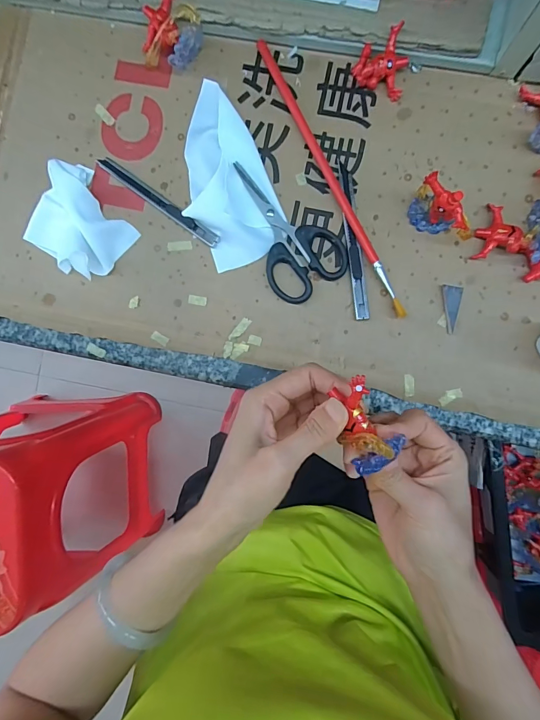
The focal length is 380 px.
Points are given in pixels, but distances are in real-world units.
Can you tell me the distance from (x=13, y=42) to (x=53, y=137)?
10.0cm

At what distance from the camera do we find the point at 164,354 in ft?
1.114

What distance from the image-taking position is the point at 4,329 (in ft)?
1.144

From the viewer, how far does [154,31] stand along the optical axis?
31.1 centimetres

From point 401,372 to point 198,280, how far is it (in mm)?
190

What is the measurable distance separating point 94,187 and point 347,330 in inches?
9.96

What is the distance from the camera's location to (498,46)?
303 millimetres

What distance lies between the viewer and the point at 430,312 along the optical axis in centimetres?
31.7

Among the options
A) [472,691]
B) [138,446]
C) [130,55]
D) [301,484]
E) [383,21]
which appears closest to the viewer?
[472,691]

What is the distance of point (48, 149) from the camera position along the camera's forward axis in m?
0.334

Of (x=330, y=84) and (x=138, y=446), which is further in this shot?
(x=138, y=446)

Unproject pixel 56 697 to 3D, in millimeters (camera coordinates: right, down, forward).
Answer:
(-144, 228, 256)

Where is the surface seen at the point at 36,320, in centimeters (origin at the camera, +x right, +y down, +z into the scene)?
(-20.9, -3.5, 33.8)

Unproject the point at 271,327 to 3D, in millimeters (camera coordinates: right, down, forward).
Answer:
(1, -28, 323)

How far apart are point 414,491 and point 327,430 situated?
70 millimetres

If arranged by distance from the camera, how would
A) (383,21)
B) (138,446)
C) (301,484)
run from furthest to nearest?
(138,446), (301,484), (383,21)

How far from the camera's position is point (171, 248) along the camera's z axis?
33.0cm

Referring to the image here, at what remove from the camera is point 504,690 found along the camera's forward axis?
247 mm

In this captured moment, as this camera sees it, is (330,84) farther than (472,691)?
Yes

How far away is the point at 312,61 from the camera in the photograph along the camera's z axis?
32.7 cm

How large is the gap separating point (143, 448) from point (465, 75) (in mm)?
946

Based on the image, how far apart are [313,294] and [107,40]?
0.965ft
